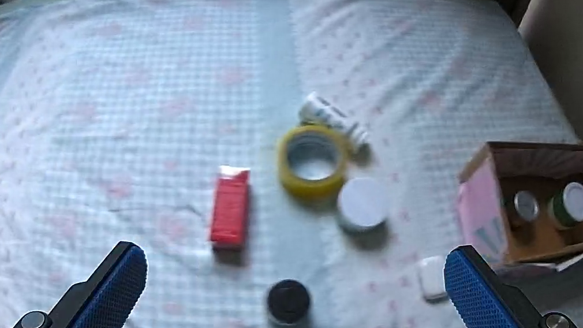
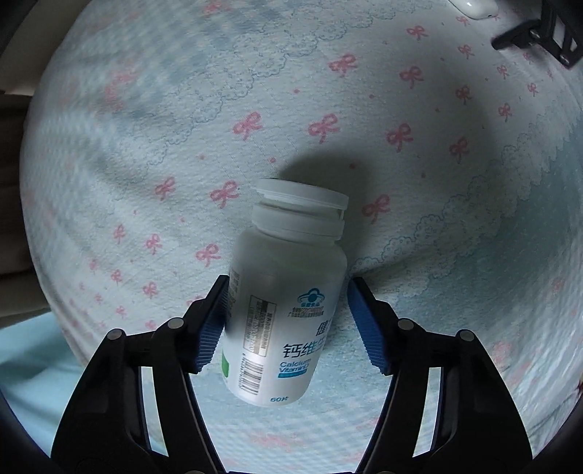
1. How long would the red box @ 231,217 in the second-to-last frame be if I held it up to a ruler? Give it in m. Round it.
I'd guess 0.11 m.
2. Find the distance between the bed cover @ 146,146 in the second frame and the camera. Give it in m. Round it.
Roughly 0.11 m.
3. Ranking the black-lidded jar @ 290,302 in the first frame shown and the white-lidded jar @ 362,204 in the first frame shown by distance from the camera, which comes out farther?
That's the white-lidded jar.
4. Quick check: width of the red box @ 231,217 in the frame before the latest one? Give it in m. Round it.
0.05 m or so.
